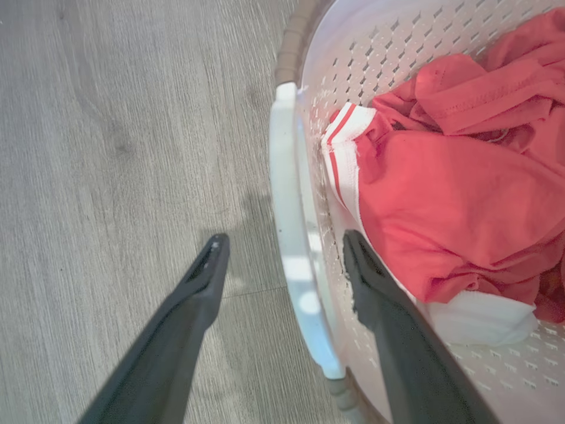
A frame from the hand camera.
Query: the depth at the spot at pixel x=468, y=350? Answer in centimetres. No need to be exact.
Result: 19 cm
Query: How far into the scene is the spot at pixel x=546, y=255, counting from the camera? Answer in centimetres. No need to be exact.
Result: 19 cm
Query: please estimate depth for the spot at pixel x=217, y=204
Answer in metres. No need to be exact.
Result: 0.28 m
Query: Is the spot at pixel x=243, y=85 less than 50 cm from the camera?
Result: yep
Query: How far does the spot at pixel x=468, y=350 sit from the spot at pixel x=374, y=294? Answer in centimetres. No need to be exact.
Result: 17 cm
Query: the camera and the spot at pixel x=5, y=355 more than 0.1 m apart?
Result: yep
